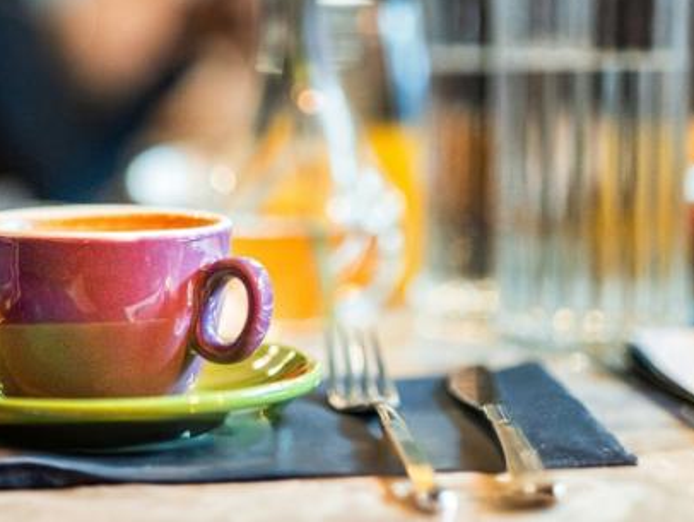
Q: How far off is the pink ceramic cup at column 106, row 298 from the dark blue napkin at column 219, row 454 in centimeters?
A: A straight line from the dark blue napkin at column 219, row 454 to the pink ceramic cup at column 106, row 298 would be 6.9cm long.
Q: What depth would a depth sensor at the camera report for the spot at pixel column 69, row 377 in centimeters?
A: The depth of the spot at pixel column 69, row 377 is 82.1cm.
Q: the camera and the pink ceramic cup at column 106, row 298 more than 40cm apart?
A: Yes.
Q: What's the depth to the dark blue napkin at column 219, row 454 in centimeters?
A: The estimated depth of the dark blue napkin at column 219, row 454 from the camera is 78.6cm.
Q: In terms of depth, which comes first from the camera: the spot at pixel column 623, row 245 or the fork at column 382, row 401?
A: The nearer to the camera, of the spot at pixel column 623, row 245 and the fork at column 382, row 401, is the fork at column 382, row 401.
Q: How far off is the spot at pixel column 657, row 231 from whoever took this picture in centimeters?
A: Relative to the camera, the spot at pixel column 657, row 231 sits at a depth of 104.7cm.
